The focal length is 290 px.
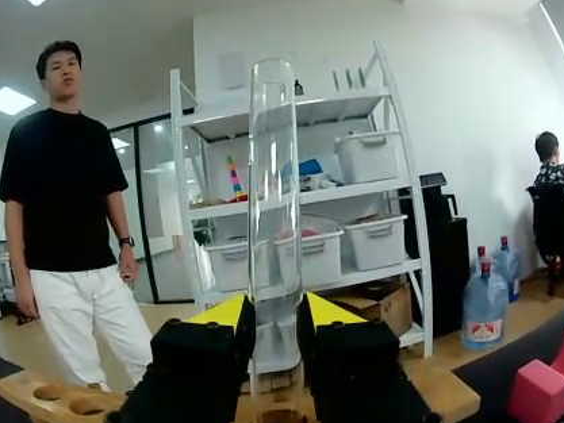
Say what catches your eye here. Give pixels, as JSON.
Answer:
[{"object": "test tube", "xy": [272, 149]}]

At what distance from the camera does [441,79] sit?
1.724 m

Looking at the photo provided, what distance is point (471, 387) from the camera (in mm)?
161

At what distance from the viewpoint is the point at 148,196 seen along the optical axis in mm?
3189

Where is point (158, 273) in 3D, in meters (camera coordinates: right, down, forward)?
(-1.493, 0.774, 3.208)

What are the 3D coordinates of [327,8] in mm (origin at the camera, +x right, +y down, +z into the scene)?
(353, -1553, 1775)

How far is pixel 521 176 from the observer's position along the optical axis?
165.6 centimetres

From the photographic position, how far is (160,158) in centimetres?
316.1

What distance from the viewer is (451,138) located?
172.9cm

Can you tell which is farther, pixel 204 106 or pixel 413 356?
pixel 204 106

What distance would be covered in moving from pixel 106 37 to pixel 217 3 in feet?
3.439

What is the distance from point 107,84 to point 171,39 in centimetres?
111.8

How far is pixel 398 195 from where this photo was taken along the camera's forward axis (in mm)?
1752

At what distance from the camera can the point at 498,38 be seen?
1628 mm

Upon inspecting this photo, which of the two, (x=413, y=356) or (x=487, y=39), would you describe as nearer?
(x=413, y=356)

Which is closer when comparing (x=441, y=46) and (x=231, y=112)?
(x=231, y=112)

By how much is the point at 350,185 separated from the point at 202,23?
173.6 centimetres

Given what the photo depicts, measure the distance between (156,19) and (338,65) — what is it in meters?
1.532
